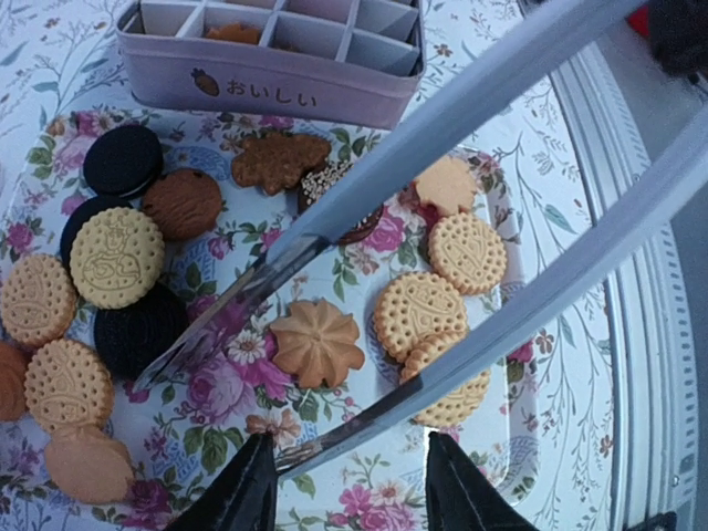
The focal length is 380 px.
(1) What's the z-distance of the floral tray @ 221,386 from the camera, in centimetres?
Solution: 15.8 cm
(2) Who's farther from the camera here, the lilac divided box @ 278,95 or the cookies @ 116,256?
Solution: the lilac divided box
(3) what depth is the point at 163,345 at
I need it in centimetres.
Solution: 14.7 cm
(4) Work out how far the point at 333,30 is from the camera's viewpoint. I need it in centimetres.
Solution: 19.2 cm
